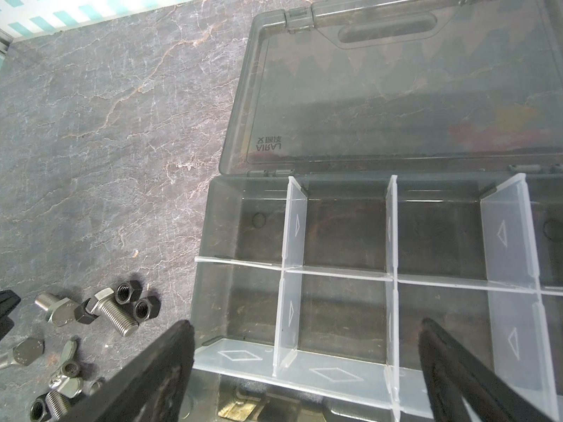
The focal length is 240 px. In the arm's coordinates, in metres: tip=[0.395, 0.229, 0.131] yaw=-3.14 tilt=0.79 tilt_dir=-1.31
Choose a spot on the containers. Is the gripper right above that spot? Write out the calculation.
Containers: pixel (342, 234)
Going straight down, the gripper lands at: (337, 305)
Gap right in the image ≈ 0.007 m
Gap up in the image ≈ 0.056 m
Image right, in the arm's axes = (cos(yaw), sin(yaw)) = (cos(-3.14), sin(-3.14)) = (-1.000, -0.002)
Image up, in the arm's axes = (-sin(yaw), cos(yaw)) = (0.002, -1.000)
Move = gap right × image right + gap up × image up = 0.007 × (-1.000, -0.002) + 0.056 × (0.002, -1.000) = (-0.007, -0.056) m
Target = tip + move = (0.395, 0.229) + (-0.007, -0.056) = (0.388, 0.173) m
Distance to move = √((-0.007)² + (-0.056)²) = 0.056 m
Lined up (within 0.02 m)? 0.056 ≥ 0.02, so no
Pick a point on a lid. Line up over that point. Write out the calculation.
Lid: pixel (430, 91)
Going straight down, the gripper lands at: (337, 305)
Gap right in the image ≈ 0.096 m
Gap up in the image ≈ 0.179 m
Image right, in the arm's axes = (cos(yaw), sin(yaw)) = (cos(-3.14), sin(-3.14)) = (-1.000, -0.002)
Image up, in the arm's axes = (-sin(yaw), cos(yaw)) = (0.002, -1.000)
Move = gap right × image right + gap up × image up = 0.096 × (-1.000, -0.002) + 0.179 × (0.002, -1.000) = (-0.096, -0.179) m
Target = tip + move = (0.395, 0.229) + (-0.096, -0.179) = (0.299, 0.050) m
Distance to move = √((-0.096)² + (-0.179)²) = 0.203 m
Lined up before moving (within 0.02 m)? 0.203 ≥ 0.02, so no
